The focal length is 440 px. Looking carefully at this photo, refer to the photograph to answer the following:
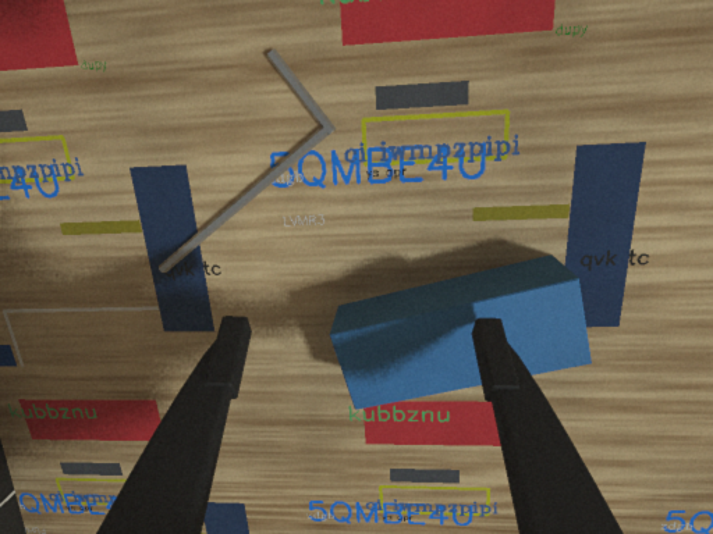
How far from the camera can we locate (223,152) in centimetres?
15.6

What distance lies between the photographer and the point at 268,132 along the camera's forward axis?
0.501 feet

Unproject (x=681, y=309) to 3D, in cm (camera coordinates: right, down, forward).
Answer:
(11.8, 1.5, 16.0)

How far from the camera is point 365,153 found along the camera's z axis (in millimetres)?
152

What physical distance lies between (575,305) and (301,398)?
11.3cm

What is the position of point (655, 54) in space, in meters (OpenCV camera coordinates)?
(0.092, -0.065, 0.136)

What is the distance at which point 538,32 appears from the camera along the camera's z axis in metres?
0.136

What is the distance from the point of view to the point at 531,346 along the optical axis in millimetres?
142

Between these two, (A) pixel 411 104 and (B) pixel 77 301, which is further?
(B) pixel 77 301

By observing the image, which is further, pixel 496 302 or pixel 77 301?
pixel 77 301

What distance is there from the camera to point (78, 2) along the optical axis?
0.474 feet

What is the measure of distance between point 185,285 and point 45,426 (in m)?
0.105

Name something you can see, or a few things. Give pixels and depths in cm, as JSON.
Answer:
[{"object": "hex key", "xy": [273, 173], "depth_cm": 15.4}, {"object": "block", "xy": [439, 326], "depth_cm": 14.3}]

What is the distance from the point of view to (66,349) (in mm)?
189

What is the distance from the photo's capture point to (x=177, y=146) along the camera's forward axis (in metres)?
0.157

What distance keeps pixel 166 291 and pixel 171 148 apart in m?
0.056

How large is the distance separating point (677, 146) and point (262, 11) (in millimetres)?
141
